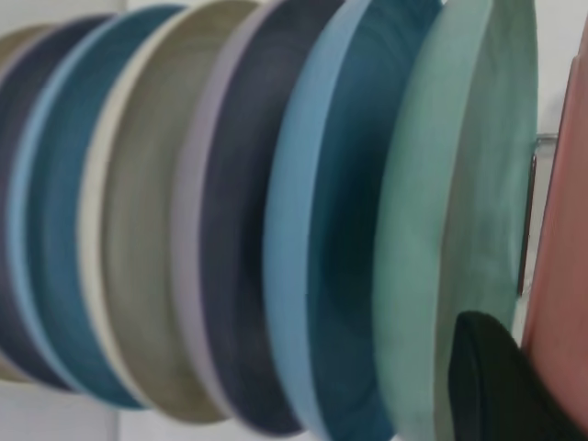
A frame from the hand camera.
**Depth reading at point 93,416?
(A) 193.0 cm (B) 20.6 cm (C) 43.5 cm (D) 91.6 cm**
C

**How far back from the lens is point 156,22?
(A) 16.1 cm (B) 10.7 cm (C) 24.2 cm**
C

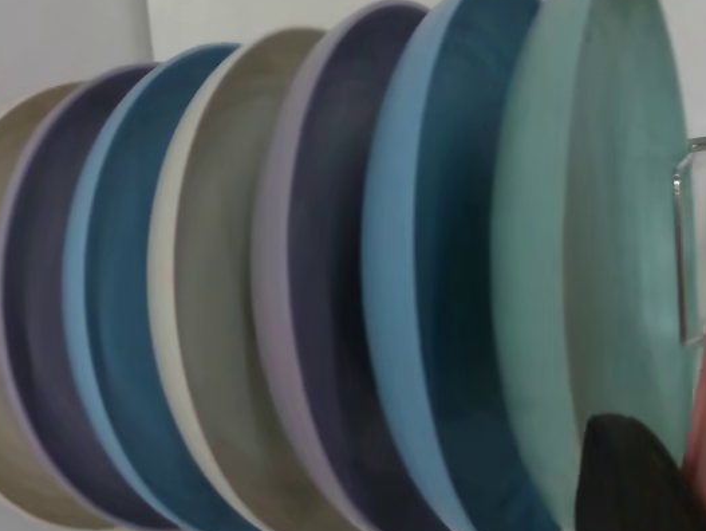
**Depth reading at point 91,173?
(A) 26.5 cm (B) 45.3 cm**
A

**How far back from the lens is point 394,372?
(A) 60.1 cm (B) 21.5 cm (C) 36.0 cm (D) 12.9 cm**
B

